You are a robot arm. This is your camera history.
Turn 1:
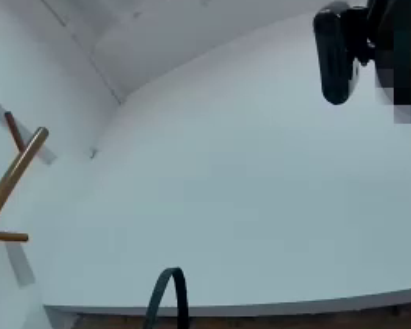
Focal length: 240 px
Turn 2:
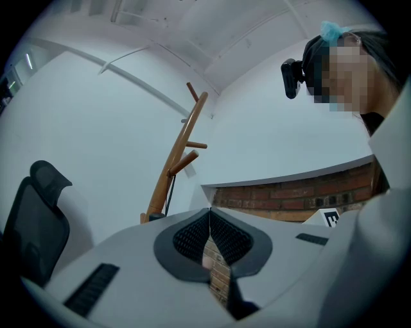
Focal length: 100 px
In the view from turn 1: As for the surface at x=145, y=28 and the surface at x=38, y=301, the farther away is the surface at x=145, y=28.
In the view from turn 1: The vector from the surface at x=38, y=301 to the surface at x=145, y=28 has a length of 182.6 cm.
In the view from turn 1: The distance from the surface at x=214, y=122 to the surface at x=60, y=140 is 78.8 cm.
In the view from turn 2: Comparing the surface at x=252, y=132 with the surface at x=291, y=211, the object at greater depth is the surface at x=252, y=132.
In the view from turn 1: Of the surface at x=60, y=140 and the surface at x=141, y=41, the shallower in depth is the surface at x=60, y=140.
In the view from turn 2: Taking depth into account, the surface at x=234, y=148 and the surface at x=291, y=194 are 46.2 cm apart.
